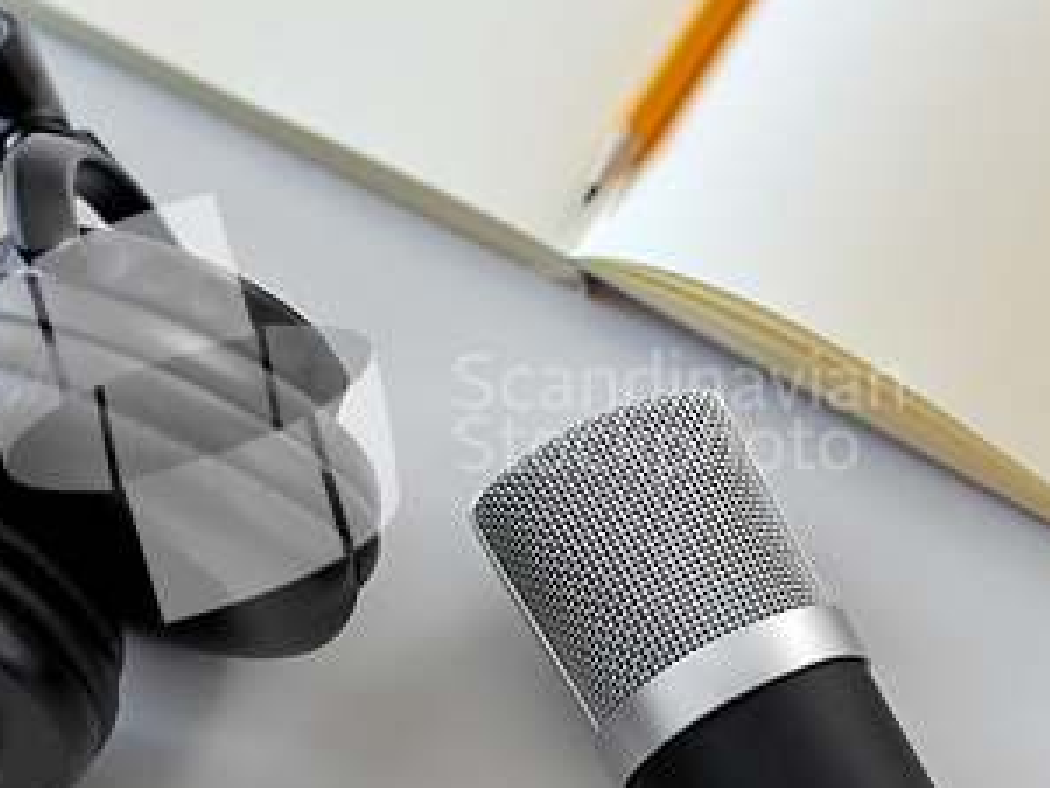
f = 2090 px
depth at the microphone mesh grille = 0.356 m
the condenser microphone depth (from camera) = 0.345 m
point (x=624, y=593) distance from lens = 0.356 m
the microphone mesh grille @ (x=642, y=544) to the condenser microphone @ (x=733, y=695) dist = 0.030 m
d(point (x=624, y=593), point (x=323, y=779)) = 0.069 m
